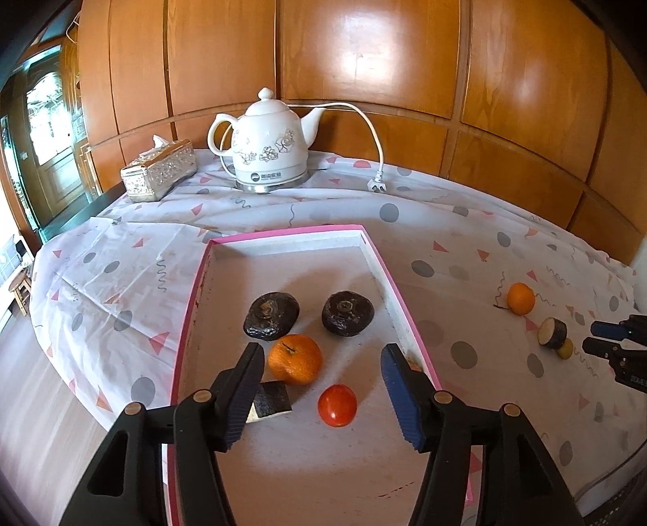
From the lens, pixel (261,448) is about 6 inches away.
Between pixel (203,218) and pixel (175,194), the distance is 7 inches.
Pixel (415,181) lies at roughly 18 inches from the camera.
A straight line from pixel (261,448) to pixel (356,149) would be 21 inches long.
